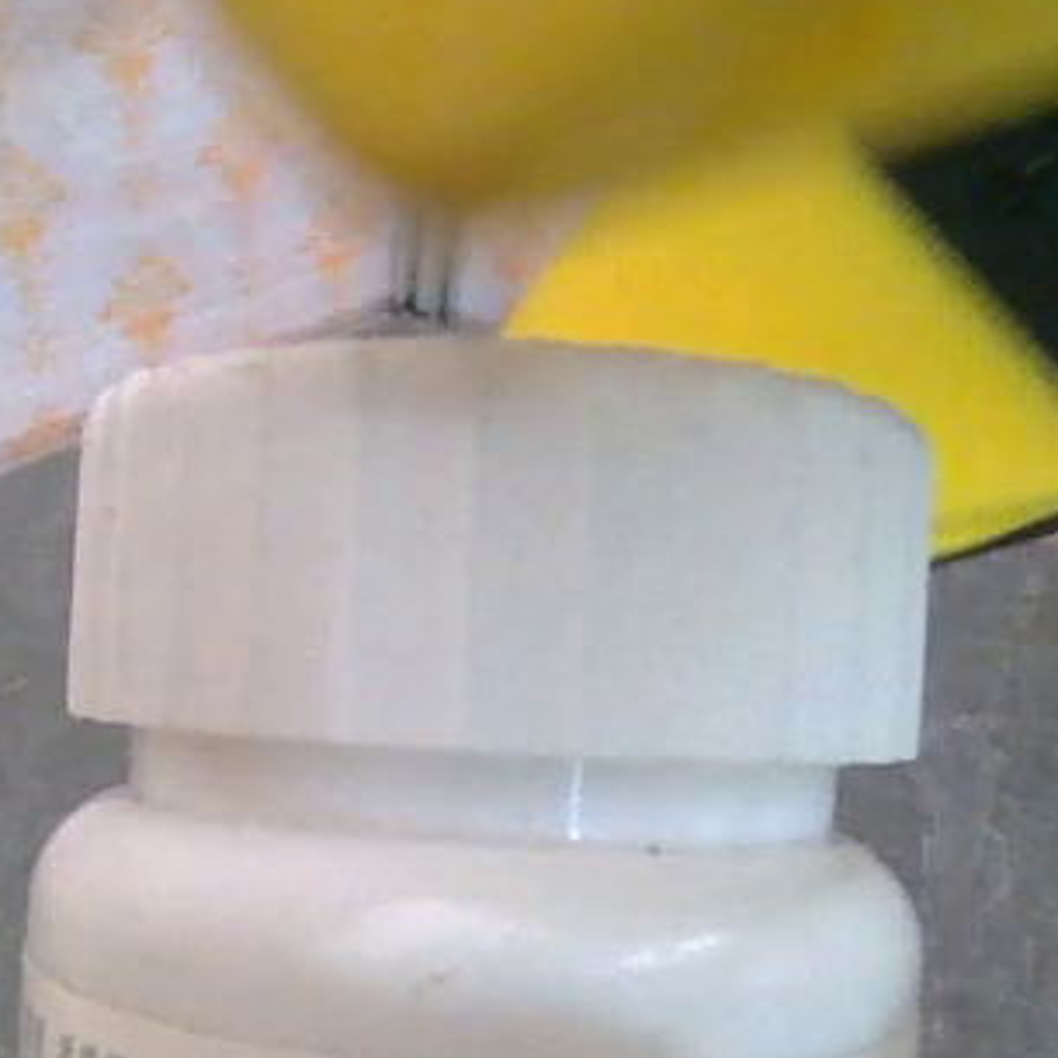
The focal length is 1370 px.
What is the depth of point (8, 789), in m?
0.441
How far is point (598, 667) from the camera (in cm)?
5.2
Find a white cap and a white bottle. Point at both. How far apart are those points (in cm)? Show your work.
White cap: at (411, 542), depth ≈ 5.1 cm
White bottle: at (473, 979), depth ≈ 5.0 cm
Offset across the image ≈ 1.6 cm
Depth offset = 5.1 − 5.0 = 0.1 cm
Straight-line distance = √(offset across the image² + depth offset²) = √(1.6² + 0.1²) = 1.6 cm
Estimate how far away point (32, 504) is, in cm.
59.5
